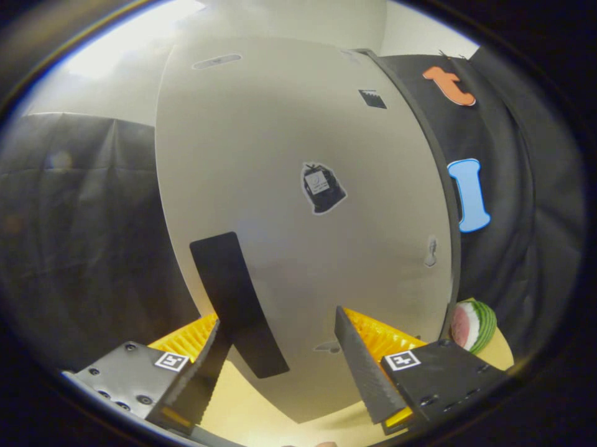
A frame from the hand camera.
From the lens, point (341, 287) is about 161 millimetres away.
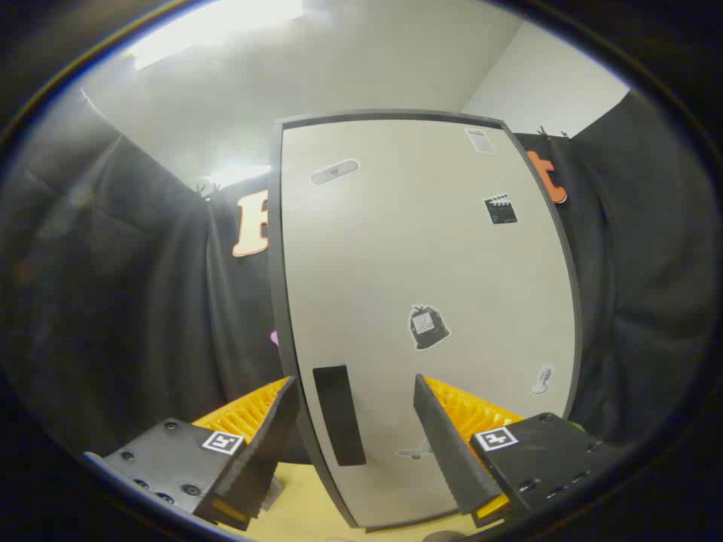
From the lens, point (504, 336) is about 216 millimetres away.
